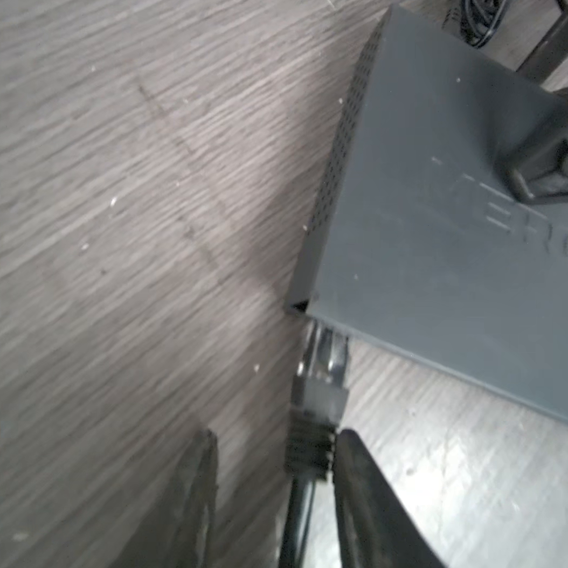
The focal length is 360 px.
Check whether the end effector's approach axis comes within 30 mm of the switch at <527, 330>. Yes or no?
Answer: no
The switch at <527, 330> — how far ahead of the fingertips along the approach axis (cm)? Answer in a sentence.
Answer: Depth-wise, along the approach, the switch at <527, 330> lies in front of the fingers by 2.2 cm.
